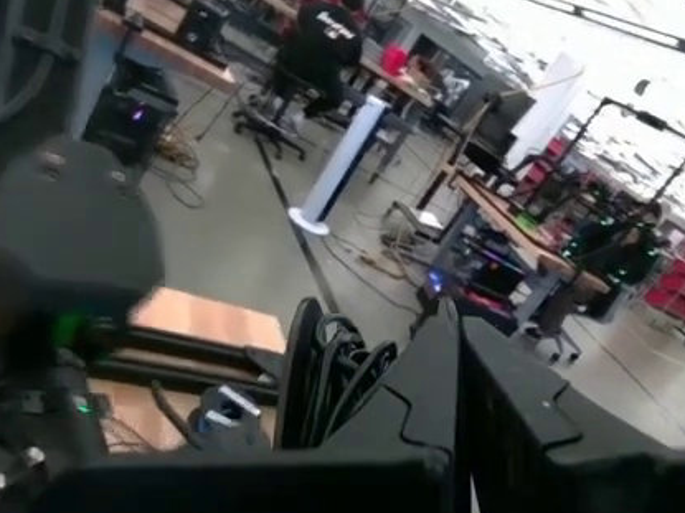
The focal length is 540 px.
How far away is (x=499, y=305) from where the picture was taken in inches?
113.86

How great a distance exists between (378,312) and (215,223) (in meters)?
0.994

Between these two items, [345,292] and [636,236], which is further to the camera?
[636,236]

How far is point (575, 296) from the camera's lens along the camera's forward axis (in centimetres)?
339.3

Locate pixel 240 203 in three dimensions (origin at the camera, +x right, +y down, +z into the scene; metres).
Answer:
(-0.591, -0.313, 3.217)

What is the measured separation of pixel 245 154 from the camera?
3.961 metres

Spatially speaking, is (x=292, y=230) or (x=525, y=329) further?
(x=525, y=329)

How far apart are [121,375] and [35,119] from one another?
338 mm

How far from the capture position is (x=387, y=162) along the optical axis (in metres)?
5.111

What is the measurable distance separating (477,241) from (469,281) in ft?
1.445

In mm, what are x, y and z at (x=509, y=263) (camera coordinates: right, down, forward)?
(1017, 39, 3140)

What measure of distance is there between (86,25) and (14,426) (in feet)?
0.728

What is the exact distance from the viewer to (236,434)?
550 mm

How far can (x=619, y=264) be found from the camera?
10.786 feet

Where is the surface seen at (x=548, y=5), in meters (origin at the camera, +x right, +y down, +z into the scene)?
(1.818, -2.213, 4.452)

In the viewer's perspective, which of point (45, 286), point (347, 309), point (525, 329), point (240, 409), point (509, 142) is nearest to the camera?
point (45, 286)

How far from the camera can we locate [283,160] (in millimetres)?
4216

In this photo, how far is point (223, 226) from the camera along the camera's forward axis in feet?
9.409

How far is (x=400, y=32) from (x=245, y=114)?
1.839 metres

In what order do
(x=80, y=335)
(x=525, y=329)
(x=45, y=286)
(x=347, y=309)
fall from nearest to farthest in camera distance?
(x=45, y=286) → (x=80, y=335) → (x=347, y=309) → (x=525, y=329)

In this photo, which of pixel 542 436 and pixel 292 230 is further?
pixel 292 230

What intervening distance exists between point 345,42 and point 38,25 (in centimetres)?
372.7

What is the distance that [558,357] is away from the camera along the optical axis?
12.193 feet
